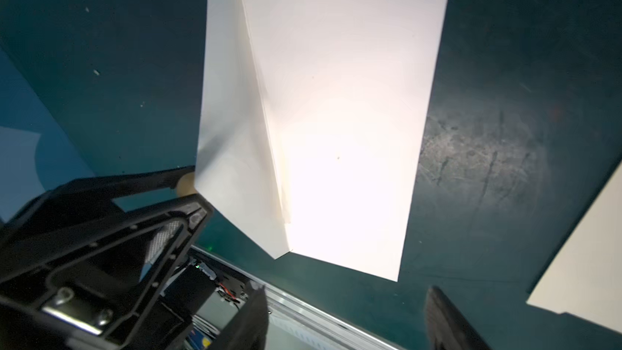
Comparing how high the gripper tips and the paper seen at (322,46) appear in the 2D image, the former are lower.
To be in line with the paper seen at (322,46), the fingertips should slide 13 mm left.
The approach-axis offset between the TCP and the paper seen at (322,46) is 99 mm.
